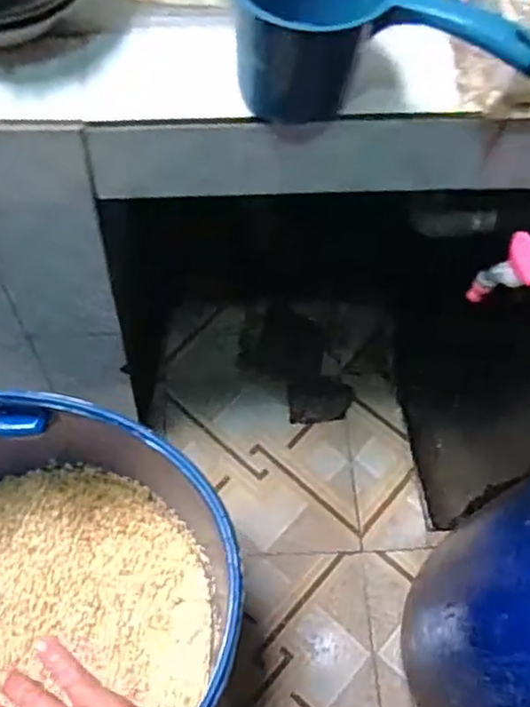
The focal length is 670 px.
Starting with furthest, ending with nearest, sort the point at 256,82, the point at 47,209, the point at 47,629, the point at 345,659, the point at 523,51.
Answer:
the point at 345,659, the point at 47,629, the point at 47,209, the point at 256,82, the point at 523,51

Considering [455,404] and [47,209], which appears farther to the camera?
[455,404]

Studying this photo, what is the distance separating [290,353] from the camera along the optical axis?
160.4 cm

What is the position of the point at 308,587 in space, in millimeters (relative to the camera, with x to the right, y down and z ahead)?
(87, 477, 1336)

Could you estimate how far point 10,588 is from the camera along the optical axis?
1.124 meters

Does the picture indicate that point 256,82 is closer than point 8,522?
Yes

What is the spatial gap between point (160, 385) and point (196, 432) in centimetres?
15.2

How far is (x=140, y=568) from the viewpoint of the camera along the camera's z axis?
1187mm

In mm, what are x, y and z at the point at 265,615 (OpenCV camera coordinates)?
(1, 528, 1309)

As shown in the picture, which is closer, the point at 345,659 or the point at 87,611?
the point at 87,611

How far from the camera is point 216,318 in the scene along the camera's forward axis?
5.171 feet

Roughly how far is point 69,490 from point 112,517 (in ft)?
0.308

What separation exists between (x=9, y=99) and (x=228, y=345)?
3.251 feet

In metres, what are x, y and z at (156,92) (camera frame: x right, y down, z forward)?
(-0.103, -0.239, 0.654)

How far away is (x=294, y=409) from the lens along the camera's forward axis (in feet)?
4.906

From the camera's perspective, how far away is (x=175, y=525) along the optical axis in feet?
3.841

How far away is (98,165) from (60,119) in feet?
0.192

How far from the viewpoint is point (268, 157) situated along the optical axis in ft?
2.273

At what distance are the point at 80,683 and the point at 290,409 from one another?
1.117m

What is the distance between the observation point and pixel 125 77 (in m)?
0.654

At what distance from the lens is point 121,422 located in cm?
81.9

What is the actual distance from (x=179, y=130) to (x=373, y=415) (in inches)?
39.18

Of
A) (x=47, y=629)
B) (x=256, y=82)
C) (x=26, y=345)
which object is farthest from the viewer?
(x=47, y=629)
